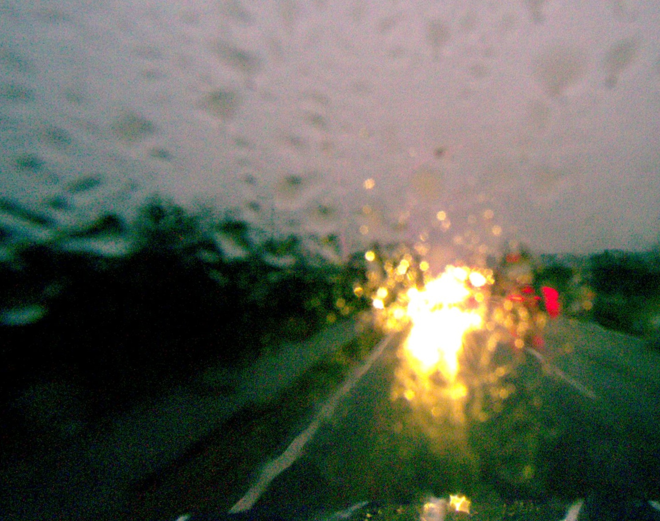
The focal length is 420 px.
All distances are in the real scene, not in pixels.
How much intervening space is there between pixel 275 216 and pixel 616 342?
46778 millimetres

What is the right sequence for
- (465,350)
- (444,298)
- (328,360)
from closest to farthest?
(465,350), (328,360), (444,298)

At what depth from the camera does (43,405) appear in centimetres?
743

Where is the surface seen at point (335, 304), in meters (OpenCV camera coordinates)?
(0.52, 2.72, 26.07)

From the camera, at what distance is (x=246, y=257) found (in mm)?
58396

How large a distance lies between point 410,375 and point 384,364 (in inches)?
50.9

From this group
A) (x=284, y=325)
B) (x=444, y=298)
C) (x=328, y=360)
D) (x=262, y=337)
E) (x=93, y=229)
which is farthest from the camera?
(x=93, y=229)

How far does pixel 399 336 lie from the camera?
42.7ft

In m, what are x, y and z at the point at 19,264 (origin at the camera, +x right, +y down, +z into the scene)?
(-21.74, 0.53, 37.79)

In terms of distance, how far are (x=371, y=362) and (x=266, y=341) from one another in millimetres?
6694

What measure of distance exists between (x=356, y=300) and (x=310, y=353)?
760 inches

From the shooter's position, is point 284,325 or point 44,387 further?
point 284,325

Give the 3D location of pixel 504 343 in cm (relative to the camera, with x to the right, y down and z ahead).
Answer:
(443, 214, 1002)

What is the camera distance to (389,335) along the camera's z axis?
44.1 ft

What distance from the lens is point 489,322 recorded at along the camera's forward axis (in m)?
15.6

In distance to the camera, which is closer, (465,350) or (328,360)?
(465,350)

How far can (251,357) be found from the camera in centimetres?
1164

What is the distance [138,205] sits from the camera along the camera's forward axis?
260 feet

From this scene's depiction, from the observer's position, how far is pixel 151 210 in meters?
80.0

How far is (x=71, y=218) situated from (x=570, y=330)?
64.1 meters

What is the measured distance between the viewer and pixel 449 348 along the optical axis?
996 centimetres

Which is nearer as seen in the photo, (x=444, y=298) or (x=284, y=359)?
(x=284, y=359)

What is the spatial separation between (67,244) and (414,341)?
189 ft
